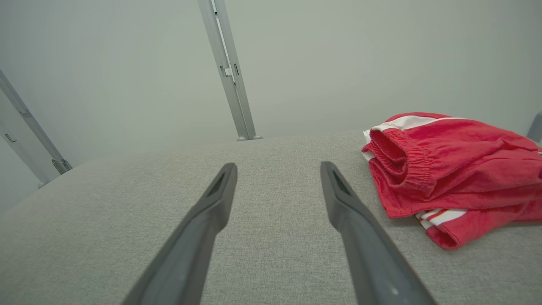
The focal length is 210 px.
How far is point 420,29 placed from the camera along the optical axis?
0.550 meters

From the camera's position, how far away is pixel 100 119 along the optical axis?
0.890 meters

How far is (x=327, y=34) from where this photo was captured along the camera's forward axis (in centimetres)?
59.4

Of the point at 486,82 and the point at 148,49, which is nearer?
the point at 486,82

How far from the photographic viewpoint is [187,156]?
454 millimetres

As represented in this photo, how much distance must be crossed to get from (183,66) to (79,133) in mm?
671

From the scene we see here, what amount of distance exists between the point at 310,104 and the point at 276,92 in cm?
12.3

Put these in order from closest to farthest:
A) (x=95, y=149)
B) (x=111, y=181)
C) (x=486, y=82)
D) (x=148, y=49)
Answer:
(x=111, y=181)
(x=486, y=82)
(x=148, y=49)
(x=95, y=149)

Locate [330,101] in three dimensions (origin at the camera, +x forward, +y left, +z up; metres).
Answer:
(0.689, -0.198, 0.165)

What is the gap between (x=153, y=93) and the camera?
0.786 m

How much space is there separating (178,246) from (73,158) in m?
1.393

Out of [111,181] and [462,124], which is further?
[111,181]

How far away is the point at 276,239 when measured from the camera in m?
0.230

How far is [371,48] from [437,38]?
0.174 metres

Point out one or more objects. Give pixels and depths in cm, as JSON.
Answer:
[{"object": "garment", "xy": [449, 169], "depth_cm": 18.4}]

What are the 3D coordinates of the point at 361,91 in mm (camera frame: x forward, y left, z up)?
(657, -287, 188)

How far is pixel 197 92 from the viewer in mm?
758

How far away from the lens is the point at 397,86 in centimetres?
63.1
